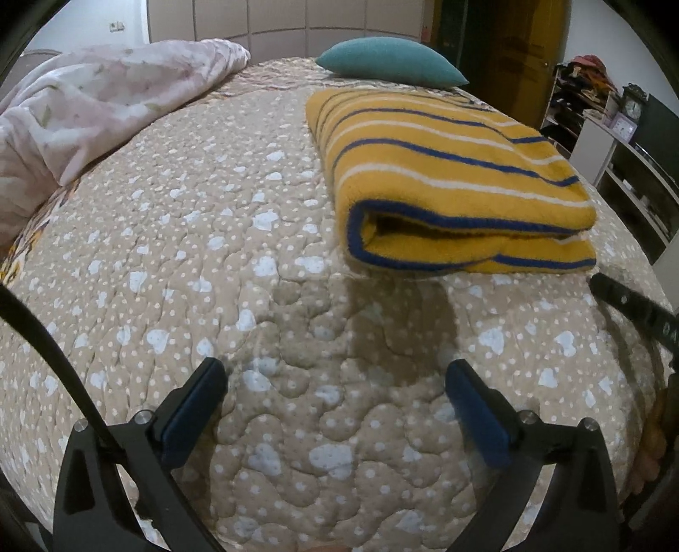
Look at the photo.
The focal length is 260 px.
### Which one is more distant from the lens: the spot at pixel (258, 456) or the spot at pixel (141, 124)?
Looks like the spot at pixel (141, 124).

### Estimate the distance between the camera and the spot at pixel (436, 336). Answer in cm.
11.5 centimetres or so.

### distance from camera to the spot at pixel (515, 118)? Answer in cm.
I'd say 178.5 centimetres.

### Tell me how far into the scene the spot at pixel (281, 77) sits, measured from the camera. Answer in cm.
Roughly 61.2 centimetres.

### Work out how far the spot at pixel (388, 432) is from the spot at pixel (258, 456). Answer in cm.
They're about 5.1 centimetres apart.

### Between the spot at pixel (141, 124) and the spot at pixel (281, 77), what's the distance? Answer in cm.
About 47.1 centimetres.

